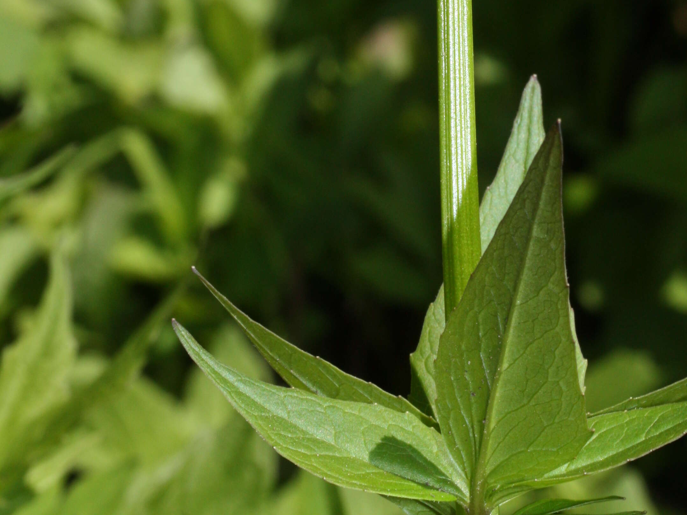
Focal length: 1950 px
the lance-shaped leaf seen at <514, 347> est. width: 2 centimetres
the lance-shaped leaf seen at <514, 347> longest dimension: 6 centimetres
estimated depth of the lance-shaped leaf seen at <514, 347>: 33 centimetres
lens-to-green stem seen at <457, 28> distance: 33 centimetres
